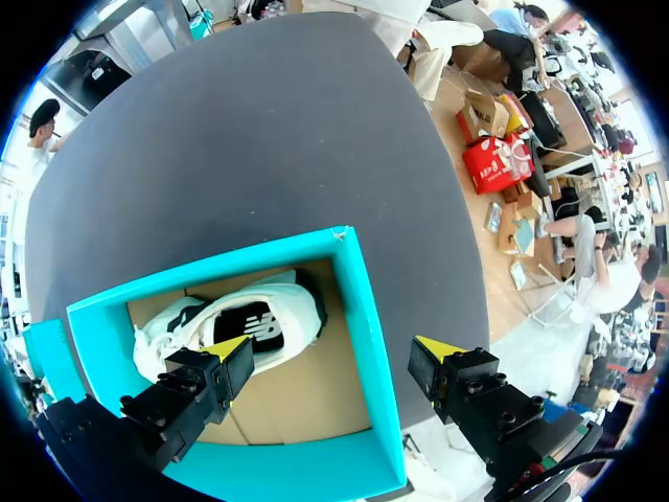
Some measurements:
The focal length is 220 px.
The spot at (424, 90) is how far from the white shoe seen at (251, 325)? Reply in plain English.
Roughly 137.8 cm in a straight line.
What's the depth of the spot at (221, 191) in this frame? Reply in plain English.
Looks like 27.6 cm.
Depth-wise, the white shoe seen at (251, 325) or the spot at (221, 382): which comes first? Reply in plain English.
The spot at (221, 382), I think.
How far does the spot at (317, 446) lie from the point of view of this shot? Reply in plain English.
I'd estimate 25.0 cm.
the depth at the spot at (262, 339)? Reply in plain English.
Estimated at 22.3 cm.
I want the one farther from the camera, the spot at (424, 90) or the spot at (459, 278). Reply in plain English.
It's the spot at (424, 90).
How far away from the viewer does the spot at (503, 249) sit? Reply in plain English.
I'd estimate 111.3 cm.
